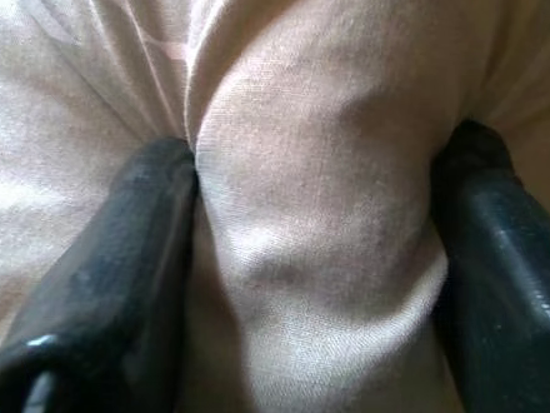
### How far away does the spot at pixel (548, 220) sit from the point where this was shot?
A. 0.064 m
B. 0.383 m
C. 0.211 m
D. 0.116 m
A.

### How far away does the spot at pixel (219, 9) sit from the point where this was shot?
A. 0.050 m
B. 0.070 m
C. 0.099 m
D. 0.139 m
B.

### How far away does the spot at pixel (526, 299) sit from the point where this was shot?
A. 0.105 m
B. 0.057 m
B.

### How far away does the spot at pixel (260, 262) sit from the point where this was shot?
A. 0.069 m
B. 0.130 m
A.

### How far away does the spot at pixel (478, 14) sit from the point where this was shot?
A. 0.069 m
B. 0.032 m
A.

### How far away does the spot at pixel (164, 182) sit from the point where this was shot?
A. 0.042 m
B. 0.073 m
B.

